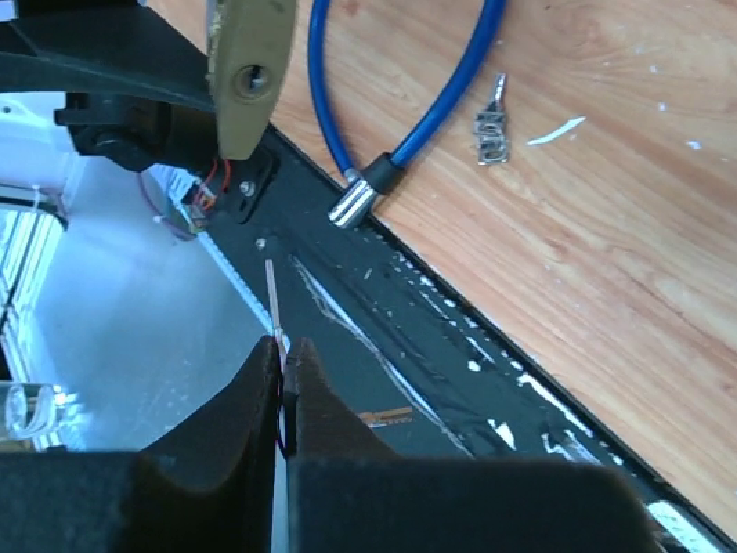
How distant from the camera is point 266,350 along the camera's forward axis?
0.425 feet

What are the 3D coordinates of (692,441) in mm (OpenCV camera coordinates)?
(152, 78, 296)

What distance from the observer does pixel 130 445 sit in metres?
0.633

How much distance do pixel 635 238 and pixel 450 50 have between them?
0.175 metres

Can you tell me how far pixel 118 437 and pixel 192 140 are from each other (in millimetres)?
358

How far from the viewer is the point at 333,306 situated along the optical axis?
44.7 cm

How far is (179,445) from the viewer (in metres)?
0.078

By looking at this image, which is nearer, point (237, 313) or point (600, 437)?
point (600, 437)

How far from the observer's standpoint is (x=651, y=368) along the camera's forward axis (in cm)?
31.0

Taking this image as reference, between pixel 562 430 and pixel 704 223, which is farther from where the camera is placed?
pixel 562 430

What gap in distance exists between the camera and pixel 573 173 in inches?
13.43

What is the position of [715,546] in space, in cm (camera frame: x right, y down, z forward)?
(15.9, 12.5, 28.9)

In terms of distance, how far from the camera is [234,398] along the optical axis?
9.8cm

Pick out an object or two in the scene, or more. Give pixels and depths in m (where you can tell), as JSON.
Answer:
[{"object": "padlock", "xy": [248, 40], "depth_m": 0.158}, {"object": "key", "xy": [271, 297]}]

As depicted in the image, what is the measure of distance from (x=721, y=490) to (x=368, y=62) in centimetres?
34.3

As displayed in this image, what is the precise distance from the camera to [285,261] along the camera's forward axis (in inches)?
19.09

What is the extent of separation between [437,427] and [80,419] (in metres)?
0.535
